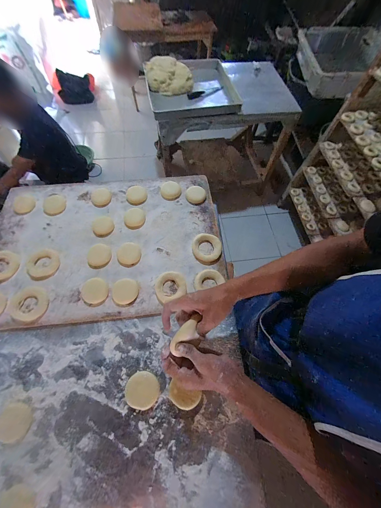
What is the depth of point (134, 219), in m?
0.57
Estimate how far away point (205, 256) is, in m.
0.53
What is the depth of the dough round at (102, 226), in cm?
56.3
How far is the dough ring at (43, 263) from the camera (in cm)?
51.0
